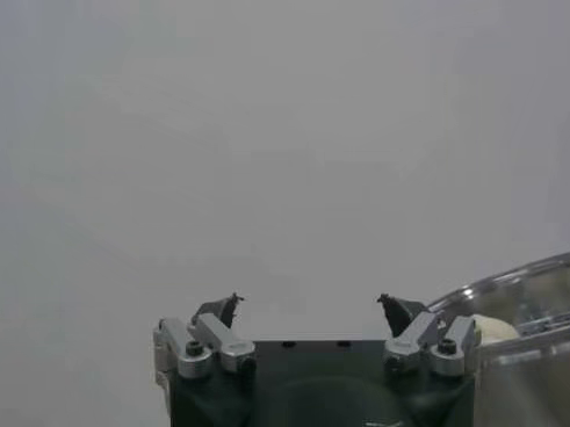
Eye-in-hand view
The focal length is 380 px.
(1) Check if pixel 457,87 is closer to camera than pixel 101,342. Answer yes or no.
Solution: No.
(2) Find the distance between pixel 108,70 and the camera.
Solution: Approx. 0.694 m.
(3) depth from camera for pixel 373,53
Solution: Approx. 0.754 m.
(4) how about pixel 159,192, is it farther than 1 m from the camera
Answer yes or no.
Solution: No.
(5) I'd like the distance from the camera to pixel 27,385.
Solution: Approx. 0.617 m.
